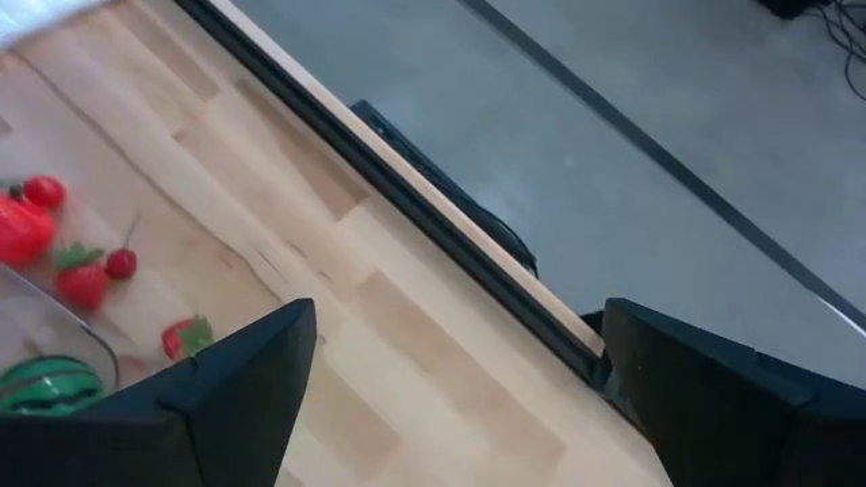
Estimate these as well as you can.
Rotate the picture 90 degrees anticlockwise: which edge, top or bottom, is the red ball at pixel (122,264) now closer to?
Answer: bottom
If this photo were cut into a left photo and a right photo, which one, left or right, would the red strawberry at pixel (83,279) mostly be missing from?
Answer: right
